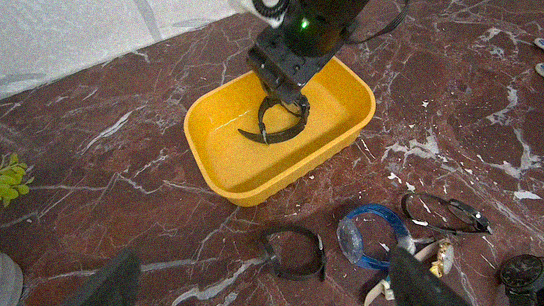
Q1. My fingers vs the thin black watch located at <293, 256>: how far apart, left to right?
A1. The TCP must translate sideways to align with the thin black watch located at <293, 256>, by 0.033 m right.

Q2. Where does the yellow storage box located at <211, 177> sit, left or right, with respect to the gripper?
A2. With the gripper as reference, the yellow storage box located at <211, 177> sits to the left.

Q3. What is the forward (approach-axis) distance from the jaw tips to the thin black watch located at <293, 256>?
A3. In the pointing direction, the distance still to close between the jaws and the thin black watch located at <293, 256> is 0.134 m.

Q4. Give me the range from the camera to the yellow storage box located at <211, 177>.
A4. The distance from the camera to the yellow storage box located at <211, 177> is 0.303 m.

